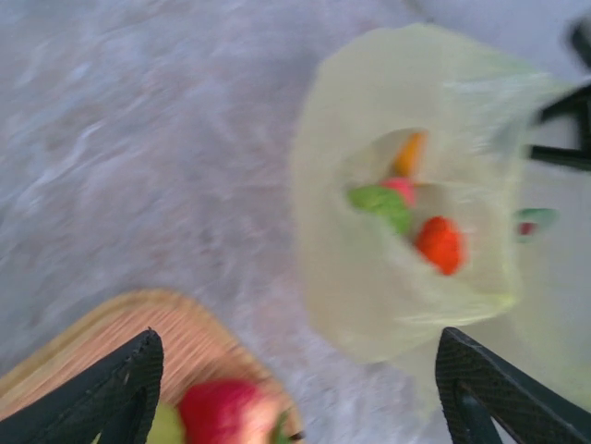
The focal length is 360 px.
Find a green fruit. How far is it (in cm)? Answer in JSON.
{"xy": [380, 201], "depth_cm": 34.5}
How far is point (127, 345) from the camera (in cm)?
8.2
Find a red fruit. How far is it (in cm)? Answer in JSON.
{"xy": [223, 411], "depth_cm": 23.0}
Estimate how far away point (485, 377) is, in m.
0.071
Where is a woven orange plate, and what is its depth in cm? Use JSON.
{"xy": [201, 351], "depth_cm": 28.0}
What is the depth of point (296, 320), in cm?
33.4
